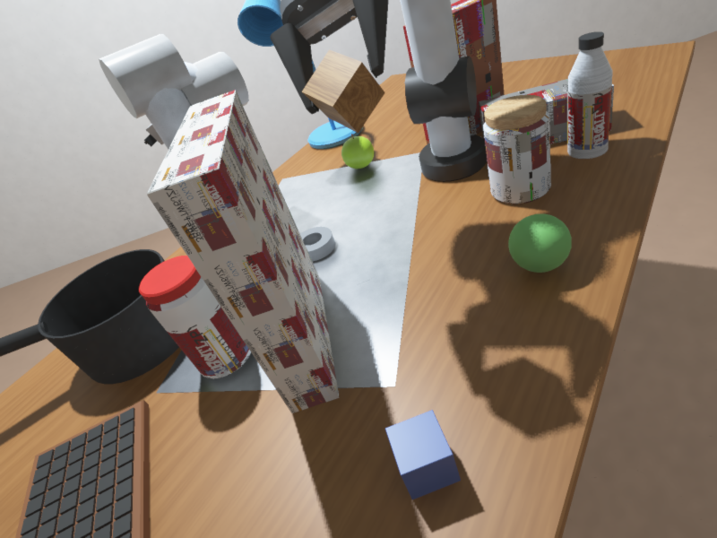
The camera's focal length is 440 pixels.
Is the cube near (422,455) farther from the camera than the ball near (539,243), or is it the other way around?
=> The ball
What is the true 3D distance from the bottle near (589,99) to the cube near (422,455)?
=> About 0.540m
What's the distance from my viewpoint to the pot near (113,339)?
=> About 0.537m
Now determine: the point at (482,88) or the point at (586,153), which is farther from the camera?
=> The point at (482,88)
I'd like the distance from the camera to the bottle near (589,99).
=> About 0.614m
